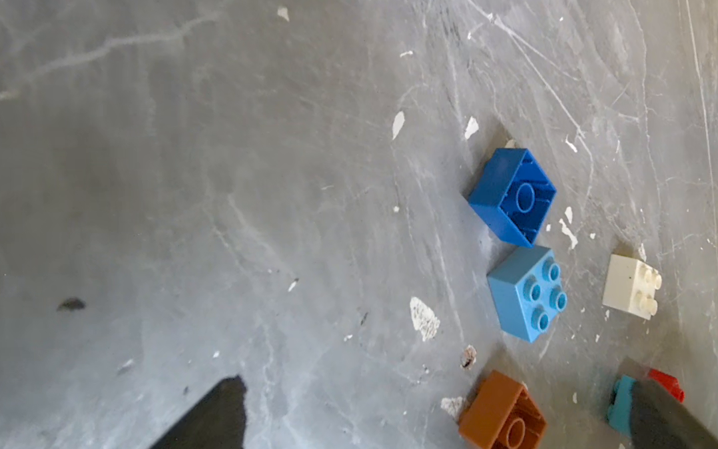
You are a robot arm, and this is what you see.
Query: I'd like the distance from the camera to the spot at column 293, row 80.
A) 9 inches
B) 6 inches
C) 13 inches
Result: B)
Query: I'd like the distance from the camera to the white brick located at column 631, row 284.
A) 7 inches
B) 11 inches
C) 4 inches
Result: B)
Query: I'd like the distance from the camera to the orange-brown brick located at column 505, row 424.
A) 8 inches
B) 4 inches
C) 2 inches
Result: A)
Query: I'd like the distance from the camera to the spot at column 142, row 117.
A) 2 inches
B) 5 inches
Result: B)
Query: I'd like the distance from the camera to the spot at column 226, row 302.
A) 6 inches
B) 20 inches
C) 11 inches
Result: A)
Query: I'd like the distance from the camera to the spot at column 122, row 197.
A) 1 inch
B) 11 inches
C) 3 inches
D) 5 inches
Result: D)
